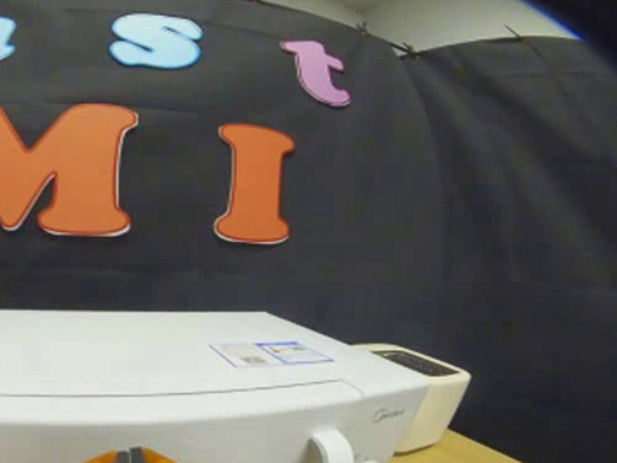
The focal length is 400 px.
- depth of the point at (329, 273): 900 millimeters
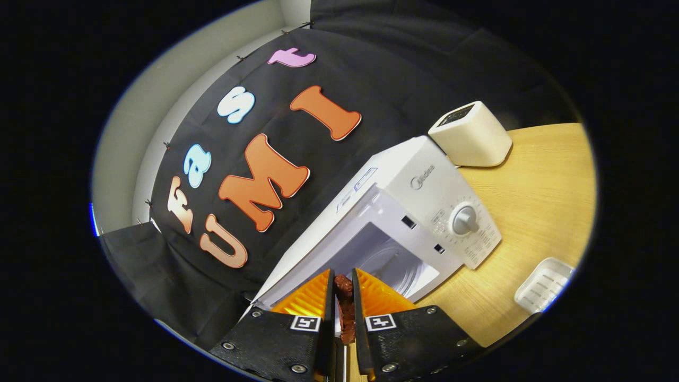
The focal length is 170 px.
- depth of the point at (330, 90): 585 millimeters
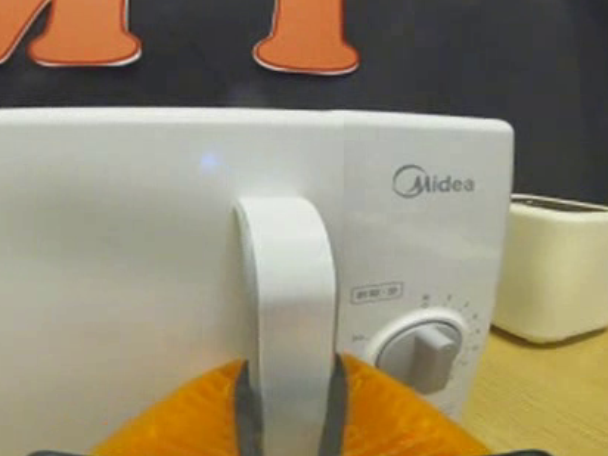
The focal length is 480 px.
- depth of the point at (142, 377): 148 millimeters
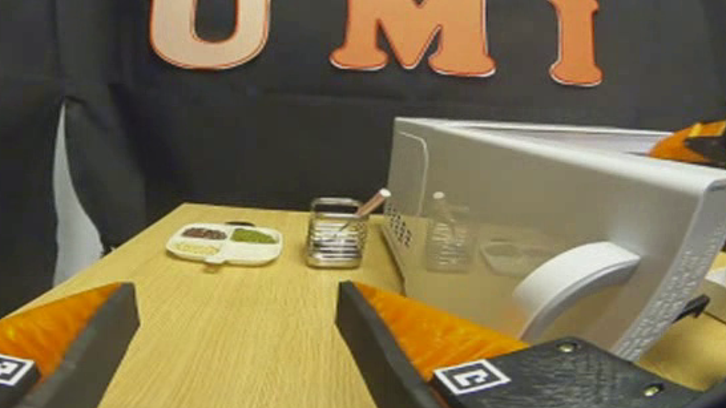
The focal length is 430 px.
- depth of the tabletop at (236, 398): 290 millimeters
